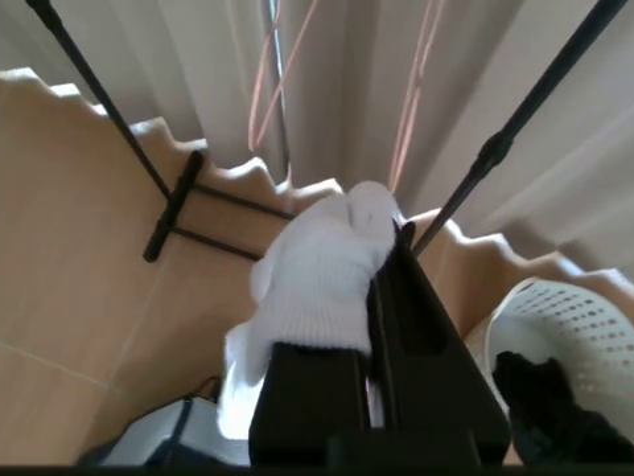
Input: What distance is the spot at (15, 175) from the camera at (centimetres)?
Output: 148.4
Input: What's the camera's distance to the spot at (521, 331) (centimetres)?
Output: 130.8
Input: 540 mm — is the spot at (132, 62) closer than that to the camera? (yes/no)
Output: no
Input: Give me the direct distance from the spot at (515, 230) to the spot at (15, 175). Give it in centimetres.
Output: 167.8
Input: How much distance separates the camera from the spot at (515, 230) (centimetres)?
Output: 130.3
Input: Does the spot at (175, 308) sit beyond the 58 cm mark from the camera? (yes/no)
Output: yes
